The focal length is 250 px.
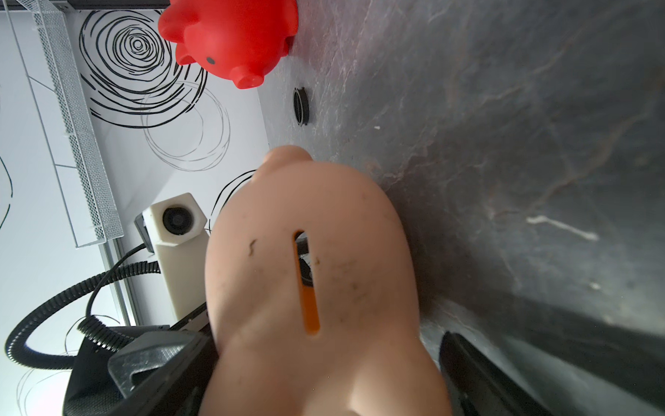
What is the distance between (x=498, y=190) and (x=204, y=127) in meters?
0.67

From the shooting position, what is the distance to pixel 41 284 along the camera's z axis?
501mm

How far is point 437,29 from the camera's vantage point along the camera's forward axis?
0.09 metres

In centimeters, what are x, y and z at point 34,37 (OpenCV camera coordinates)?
(-57.2, -30.6, 46.2)

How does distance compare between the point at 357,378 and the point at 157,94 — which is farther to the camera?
the point at 157,94

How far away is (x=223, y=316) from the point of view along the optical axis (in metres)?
0.08

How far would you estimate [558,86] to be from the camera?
0.06 metres

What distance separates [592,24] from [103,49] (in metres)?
0.80

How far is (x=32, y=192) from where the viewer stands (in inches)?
19.23

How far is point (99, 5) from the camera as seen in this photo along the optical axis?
1.708 ft

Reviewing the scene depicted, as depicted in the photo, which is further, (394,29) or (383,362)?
(394,29)

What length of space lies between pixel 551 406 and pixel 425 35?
12.4 centimetres

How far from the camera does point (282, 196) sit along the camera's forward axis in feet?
0.29

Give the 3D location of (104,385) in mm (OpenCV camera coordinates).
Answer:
(-168, 122, 181)

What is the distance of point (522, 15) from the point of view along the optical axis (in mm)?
64

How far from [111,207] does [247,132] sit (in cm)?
33.4

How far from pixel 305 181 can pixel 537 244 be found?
0.07m

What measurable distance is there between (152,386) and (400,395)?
0.228 ft

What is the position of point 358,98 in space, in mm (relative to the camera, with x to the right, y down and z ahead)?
(16, -62, 151)

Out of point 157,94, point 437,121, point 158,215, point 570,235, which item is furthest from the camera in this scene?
point 157,94

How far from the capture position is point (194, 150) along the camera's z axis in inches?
23.90

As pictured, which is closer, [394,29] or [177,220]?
[394,29]

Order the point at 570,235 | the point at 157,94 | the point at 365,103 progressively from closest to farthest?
1. the point at 570,235
2. the point at 365,103
3. the point at 157,94
